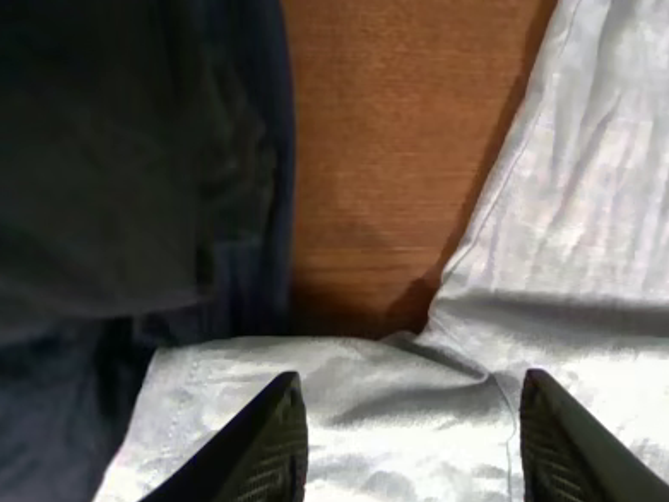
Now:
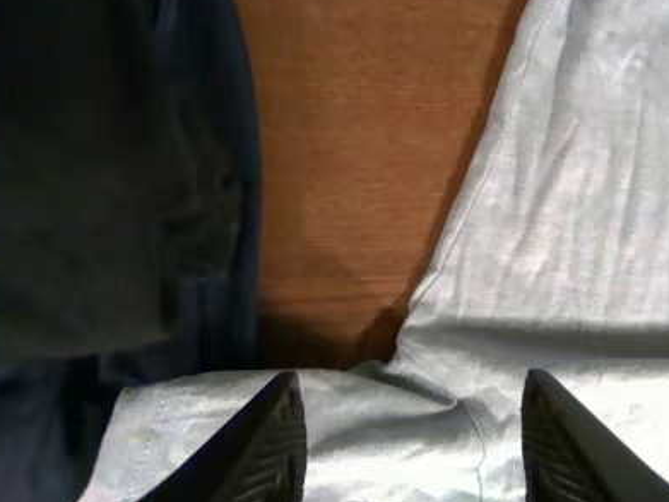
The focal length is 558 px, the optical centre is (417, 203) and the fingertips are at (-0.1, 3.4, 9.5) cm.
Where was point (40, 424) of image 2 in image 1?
[76, 381]
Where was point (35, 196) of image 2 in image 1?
[72, 157]
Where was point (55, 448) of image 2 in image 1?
[91, 405]
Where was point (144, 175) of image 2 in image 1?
[180, 137]
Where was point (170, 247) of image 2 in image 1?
[205, 211]
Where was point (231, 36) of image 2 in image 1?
out of view
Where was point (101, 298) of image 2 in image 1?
[136, 261]
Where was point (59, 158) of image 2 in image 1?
[96, 119]
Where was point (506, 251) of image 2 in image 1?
[541, 225]
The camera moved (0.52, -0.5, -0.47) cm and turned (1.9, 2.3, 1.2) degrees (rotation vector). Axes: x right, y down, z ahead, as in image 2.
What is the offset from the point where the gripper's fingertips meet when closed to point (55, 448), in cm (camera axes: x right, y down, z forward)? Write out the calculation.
In image 1: (91, 405)
Lens distortion: small
Corrected for the turn = (91, 405) rotated by (-1.9, -2.3, -1.2) degrees = (60, 439)
Shift in y = 439 - 448 = -9 px, too small to triangulate
Estimated depth ≈ 19.6 cm
Right of the camera ≈ -12.9 cm
Down from the camera ≈ 8.7 cm
From the fingertips = (right, down, depth) - fingertips = (-12.9, 8.7, 19.6) - (-0.1, 3.4, 9.5) = (-12.8, 5.3, 10.1) cm
Would the fingertips close on that exact spot? no
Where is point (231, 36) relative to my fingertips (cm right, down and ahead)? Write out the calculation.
In image 1: out of view, so can't triangulate
Estimated depth ≈ 21.8 cm
Right of the camera = (x - centre x) * depth / focal length = (231 - 417) * 21.8 / 558 = -7.3 cm
Down from the camera = (y - centre y) * depth / focal length = (36 - 203) * 21.8 / 558 = -6.5 cm
From the fingertips = (right, down, depth) - fingertips = (-7.3, -6.5, 21.8) - (-0.1, 3.4, 9.5) = (-7.2, -9.9, 12.3) cm
Would the fingertips close on that exact spot? no
